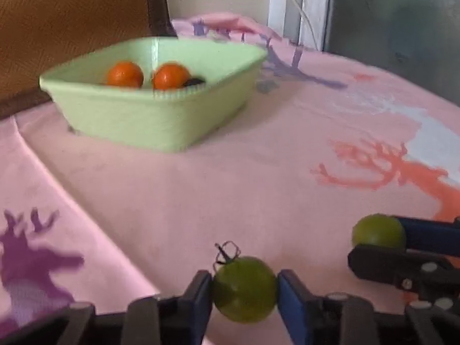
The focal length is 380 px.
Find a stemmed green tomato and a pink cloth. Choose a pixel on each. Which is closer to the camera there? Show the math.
Stemmed green tomato: at (244, 289), depth ≈ 13.7 cm
Pink cloth: at (190, 188), depth ≈ 24.8 cm
Depths: 13.7 < 24.8
Answer: stemmed green tomato
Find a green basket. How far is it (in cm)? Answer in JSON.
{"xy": [159, 117], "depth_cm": 25.6}
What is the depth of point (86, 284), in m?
0.174
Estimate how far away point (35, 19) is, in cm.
39.1
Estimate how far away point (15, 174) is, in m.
0.250
